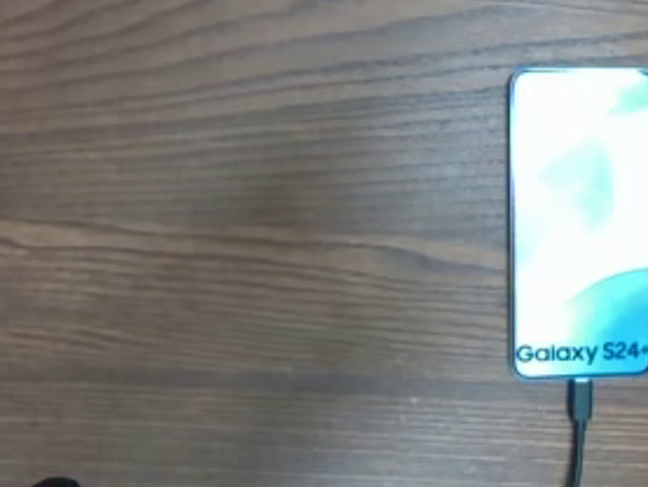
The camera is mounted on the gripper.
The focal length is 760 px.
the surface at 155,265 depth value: 15.7 in
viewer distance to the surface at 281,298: 15.5 in
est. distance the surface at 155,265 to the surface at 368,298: 4.2 in
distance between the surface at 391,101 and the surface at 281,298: 4.5 in
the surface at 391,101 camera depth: 15.1 in
